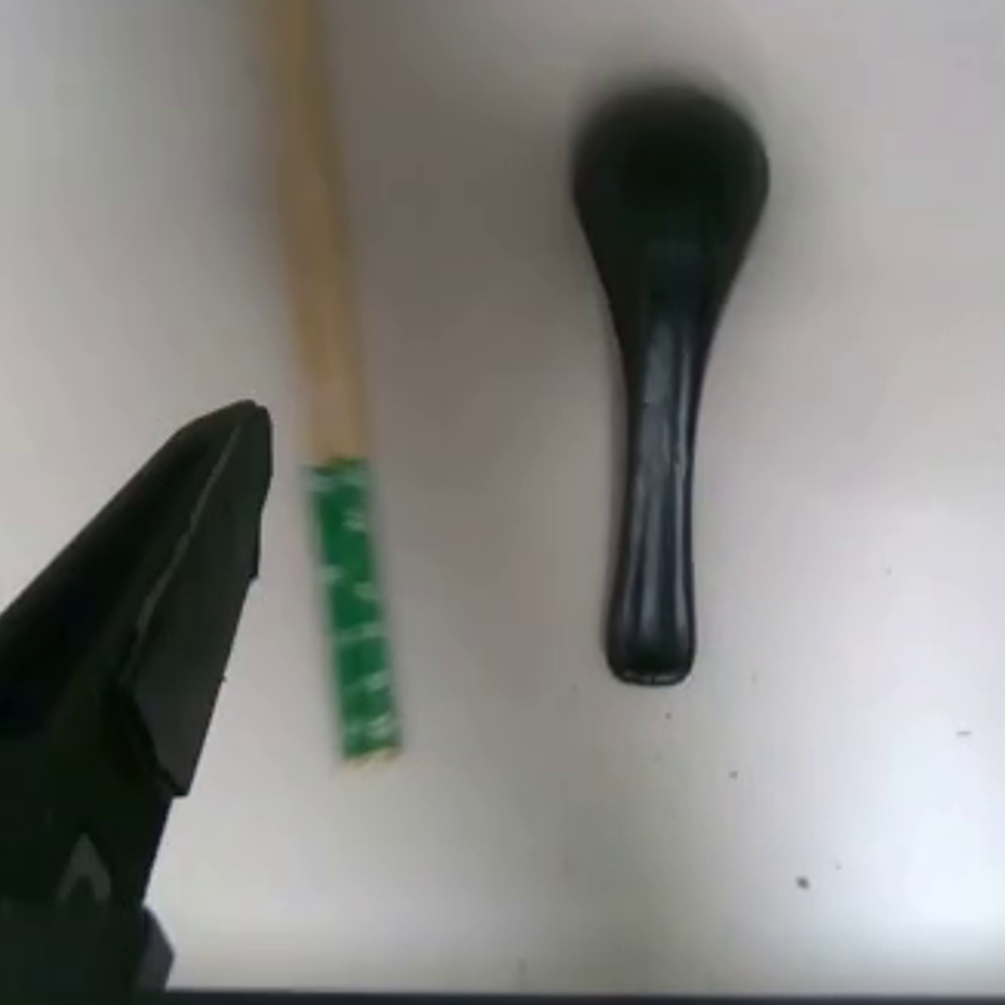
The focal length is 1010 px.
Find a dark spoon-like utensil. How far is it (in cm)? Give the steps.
Location: (671, 176)
Endpoints: (670, 87), (670, 683)
Size in the image = 683 - 87 = 596 px
Actual size ≈ 15.0 cm
Distance from the camera = focal length · actual size / size in the image = 1010 · 15.0 / 596 = 25.4 cm
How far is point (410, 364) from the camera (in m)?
0.261
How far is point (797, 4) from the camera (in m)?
0.247
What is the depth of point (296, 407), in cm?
25.7
